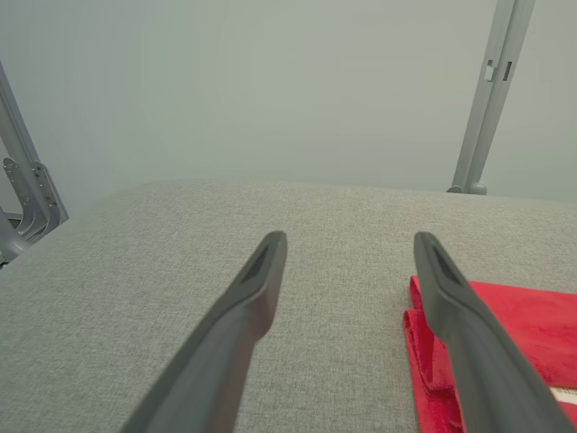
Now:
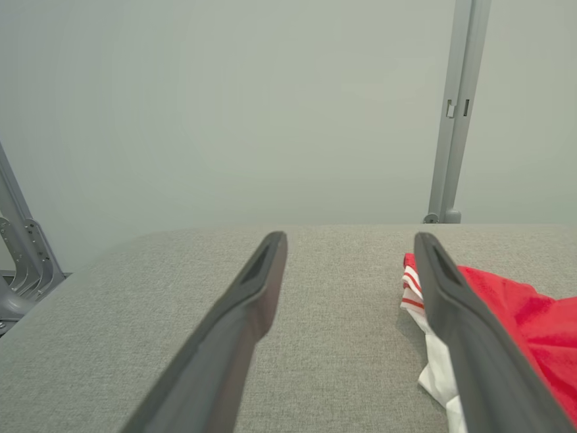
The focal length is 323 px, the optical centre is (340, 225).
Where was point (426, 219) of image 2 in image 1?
[450, 190]
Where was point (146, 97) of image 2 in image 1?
[159, 34]
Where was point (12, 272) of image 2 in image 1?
[19, 215]
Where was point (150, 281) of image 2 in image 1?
[153, 228]
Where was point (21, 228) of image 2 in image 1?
[28, 170]
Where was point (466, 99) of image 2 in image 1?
[509, 61]
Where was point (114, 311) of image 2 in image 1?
[112, 257]
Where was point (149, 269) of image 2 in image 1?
[152, 216]
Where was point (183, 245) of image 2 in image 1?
[191, 193]
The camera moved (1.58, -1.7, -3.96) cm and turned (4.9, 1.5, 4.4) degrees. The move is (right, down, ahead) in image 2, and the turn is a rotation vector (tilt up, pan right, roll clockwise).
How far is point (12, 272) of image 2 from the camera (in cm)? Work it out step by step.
Same point in image 1: (19, 215)
Lens distortion: too large to triangulate
Depth ≈ 83.1 cm
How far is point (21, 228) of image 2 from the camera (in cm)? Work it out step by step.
Same point in image 1: (28, 170)
Lens distortion: too large to triangulate
Depth ≈ 77.2 cm
